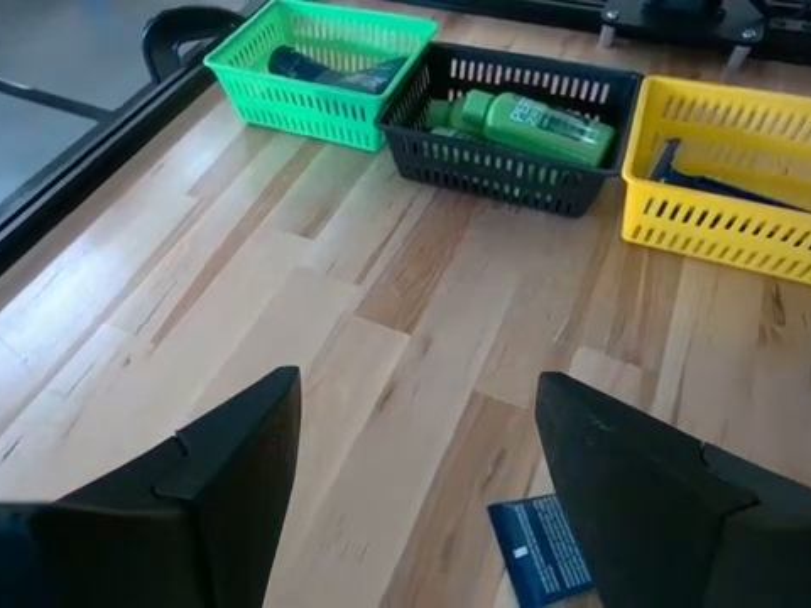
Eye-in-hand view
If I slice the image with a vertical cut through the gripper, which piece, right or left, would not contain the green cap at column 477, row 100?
left
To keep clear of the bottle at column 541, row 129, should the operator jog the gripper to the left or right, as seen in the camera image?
left
